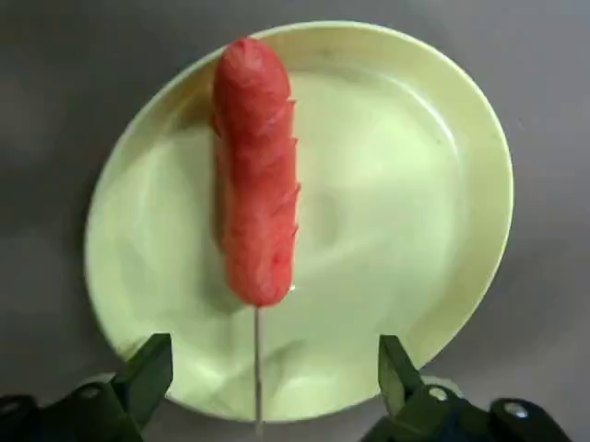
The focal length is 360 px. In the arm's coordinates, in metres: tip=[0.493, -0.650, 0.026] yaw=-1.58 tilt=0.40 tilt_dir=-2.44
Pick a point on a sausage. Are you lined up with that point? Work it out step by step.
Sausage: pixel (255, 175)
Where the gripper would land: (268, 312)
Error right in the picture ≈ -0.005 m
Error up in the picture ≈ 0.074 m
Picture right, in the arm's axes = (cos(yaw), sin(yaw)) = (cos(-1.58), sin(-1.58)) = (-0.009, -1.000)
Picture up, in the arm's axes = (-sin(yaw), cos(yaw)) = (1.000, -0.009)
Move = error right × picture right + error up × picture up = -0.005 × (-0.009, -1.000) + 0.074 × (1.000, -0.009) = (0.074, 0.004) m
New position = tip + move = (0.493, -0.650) + (0.074, 0.004) = (0.567, -0.646) m
Distance to move = √(0.074² + 0.004²) = 0.074 m
Lined up (within 0.02 m)? 0.074 ≥ 0.02, so no
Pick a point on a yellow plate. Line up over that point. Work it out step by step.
Yellow plate: pixel (387, 230)
Where the gripper would land: (268, 312)
Error right in the picture ≈ 0.061 m
Error up in the picture ≈ 0.036 m
Picture right, in the arm's axes = (cos(yaw), sin(yaw)) = (cos(-1.58), sin(-1.58)) = (-0.009, -1.000)
Picture up, in the arm's axes = (-sin(yaw), cos(yaw)) = (1.000, -0.009)
Move = error right × picture right + error up × picture up = 0.061 × (-0.009, -1.000) + 0.036 × (1.000, -0.009) = (0.035, -0.061) m
New position = tip + move = (0.493, -0.650) + (0.035, -0.061) = (0.528, -0.711) m
Distance to move = √(0.035² + (-0.061)²) = 0.070 m
Lined up before the move (within 0.02 m)? 0.070 ≥ 0.02, so no
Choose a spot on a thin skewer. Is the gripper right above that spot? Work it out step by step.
Thin skewer: pixel (259, 367)
Where the gripper would land: (268, 312)
Error right in the picture ≈ -0.007 m
Error up in the picture ≈ -0.028 m
Picture right, in the arm's axes = (cos(yaw), sin(yaw)) = (cos(-1.58), sin(-1.58)) = (-0.009, -1.000)
Picture up, in the arm's axes = (-sin(yaw), cos(yaw)) = (1.000, -0.009)
Move = error right × picture right + error up × picture up = -0.007 × (-0.009, -1.000) + (-0.028) × (1.000, -0.009) = (-0.028, 0.007) m
New position = tip + move = (0.493, -0.650) + (-0.028, 0.007) = (0.465, -0.643) m
Distance to move = √((-0.028)² + 0.007²) = 0.029 m
Lined up (within 0.02 m)? 0.029 ≥ 0.02, so no
